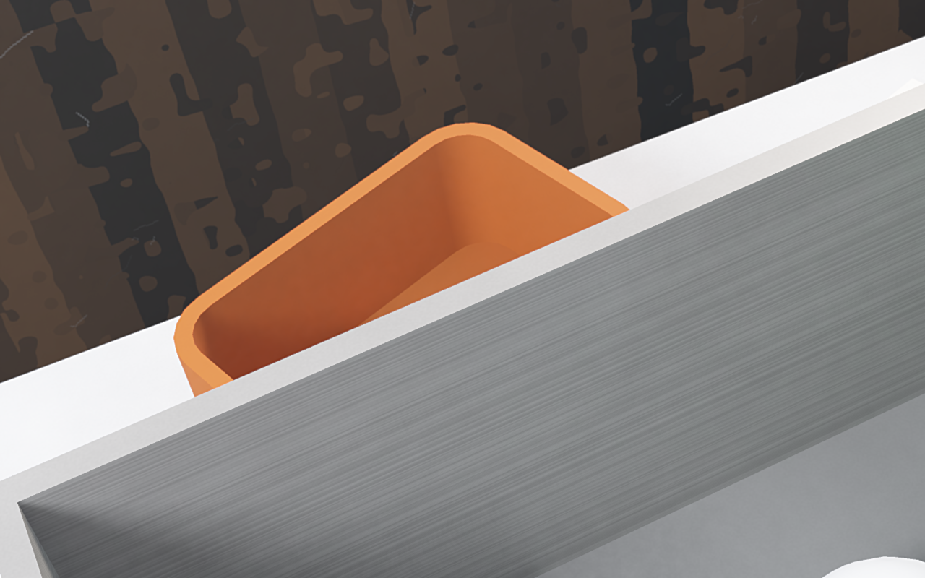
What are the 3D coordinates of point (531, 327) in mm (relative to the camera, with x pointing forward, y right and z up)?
(404, 17, -9)

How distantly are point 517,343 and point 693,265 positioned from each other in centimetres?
4.9

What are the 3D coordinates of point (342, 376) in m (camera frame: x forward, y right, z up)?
(0.386, -0.028, -0.020)

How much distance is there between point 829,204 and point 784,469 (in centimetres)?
9.9

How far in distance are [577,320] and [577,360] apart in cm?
1.4

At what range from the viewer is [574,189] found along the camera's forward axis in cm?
51.0

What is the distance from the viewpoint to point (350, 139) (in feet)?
2.71

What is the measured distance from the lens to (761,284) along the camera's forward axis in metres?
0.43

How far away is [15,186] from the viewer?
770 mm

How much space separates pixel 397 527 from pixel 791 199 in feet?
0.43

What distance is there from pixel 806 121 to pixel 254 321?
0.709ft

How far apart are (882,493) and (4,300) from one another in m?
0.48

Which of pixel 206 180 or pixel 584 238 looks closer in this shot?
pixel 584 238

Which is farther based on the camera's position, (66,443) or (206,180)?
(206,180)

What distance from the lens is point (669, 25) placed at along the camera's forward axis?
0.85 metres

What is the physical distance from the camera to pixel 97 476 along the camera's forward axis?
373mm

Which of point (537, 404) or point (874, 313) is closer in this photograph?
point (537, 404)

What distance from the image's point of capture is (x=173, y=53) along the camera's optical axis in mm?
754

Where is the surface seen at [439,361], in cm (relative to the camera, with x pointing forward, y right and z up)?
(39.7, -0.6, -1.7)

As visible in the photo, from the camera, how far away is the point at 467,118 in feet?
2.77

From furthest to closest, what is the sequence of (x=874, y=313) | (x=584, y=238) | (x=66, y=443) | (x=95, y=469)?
(x=66, y=443), (x=874, y=313), (x=584, y=238), (x=95, y=469)

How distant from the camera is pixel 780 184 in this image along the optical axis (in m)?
0.41

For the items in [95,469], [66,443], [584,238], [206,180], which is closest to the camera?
[95,469]
